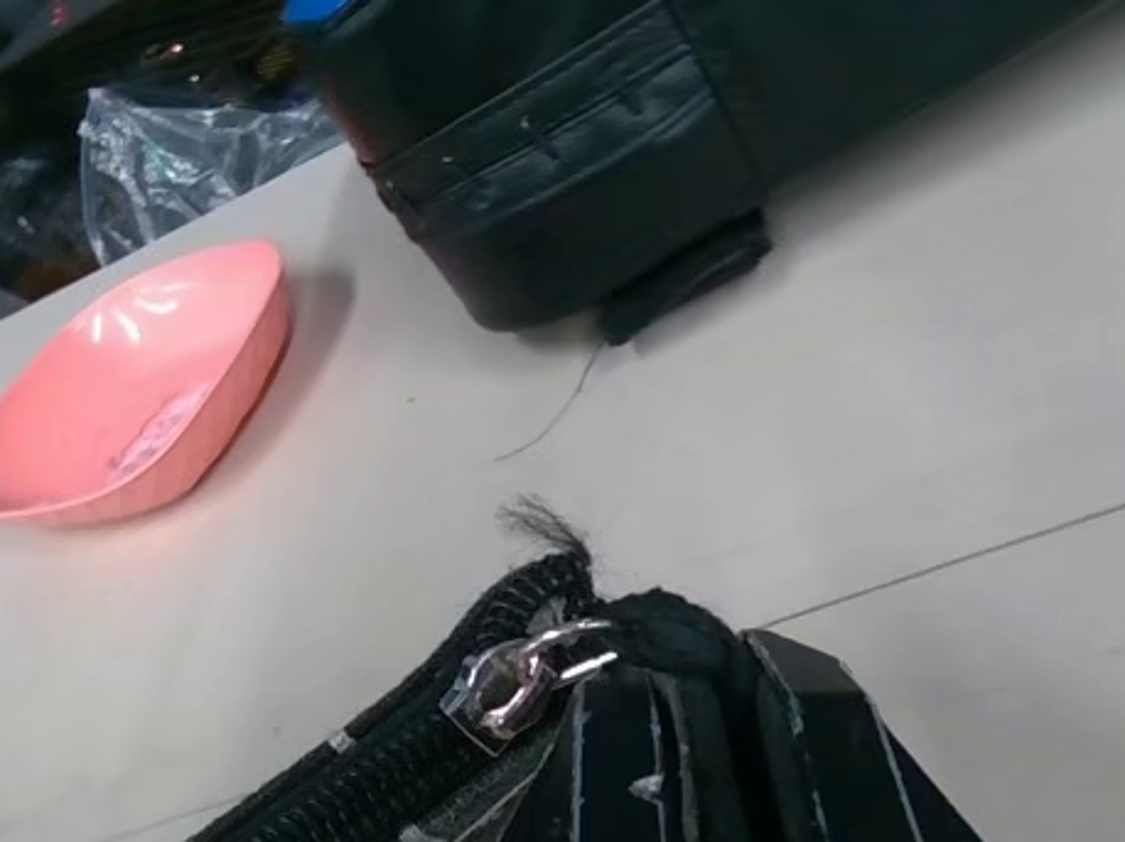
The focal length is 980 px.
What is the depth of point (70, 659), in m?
0.326
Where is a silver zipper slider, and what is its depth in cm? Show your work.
Position in the image: (504, 686)
Opposite edges: (458, 726), (590, 619)
Size in pixels = √((590 − 458)² + (726 − 619)²) = 170 px
Real size ≈ 1.8 cm
Distance from the camera = focal length × real size / size in pixels = 980 × 1.8 / 170 = 10.4 cm
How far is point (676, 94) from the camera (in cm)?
24.7
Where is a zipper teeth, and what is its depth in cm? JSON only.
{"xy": [293, 840], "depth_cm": 10.3}
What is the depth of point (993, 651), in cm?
19.1
